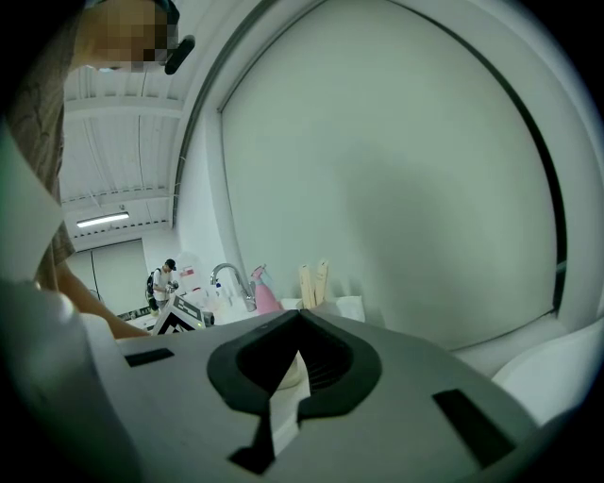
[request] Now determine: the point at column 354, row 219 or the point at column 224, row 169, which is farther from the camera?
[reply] The point at column 224, row 169
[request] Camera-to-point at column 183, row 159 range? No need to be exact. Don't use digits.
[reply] One thousand six hundred eighty-seven millimetres
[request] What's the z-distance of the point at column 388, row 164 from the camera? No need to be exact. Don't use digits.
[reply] Three hundred eighty-nine millimetres
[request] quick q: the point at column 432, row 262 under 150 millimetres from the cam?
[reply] No
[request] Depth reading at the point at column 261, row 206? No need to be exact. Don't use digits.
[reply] Seven hundred ninety-five millimetres
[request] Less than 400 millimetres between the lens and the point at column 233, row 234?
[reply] No
